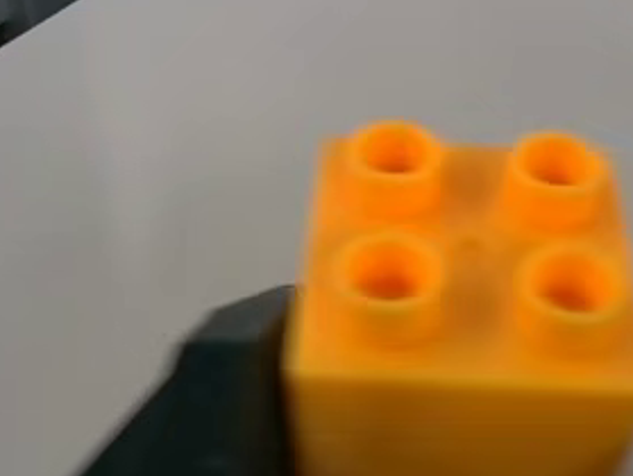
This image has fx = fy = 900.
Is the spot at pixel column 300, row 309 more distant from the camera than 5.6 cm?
Yes
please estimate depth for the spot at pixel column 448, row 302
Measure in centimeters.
About 8.3 cm
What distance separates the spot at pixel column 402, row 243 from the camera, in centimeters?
About 8.3 cm
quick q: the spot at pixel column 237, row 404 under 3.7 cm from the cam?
No
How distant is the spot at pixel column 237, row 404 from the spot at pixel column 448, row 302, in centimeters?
About 2.2 cm
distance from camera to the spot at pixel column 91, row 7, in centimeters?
About 21.6 cm
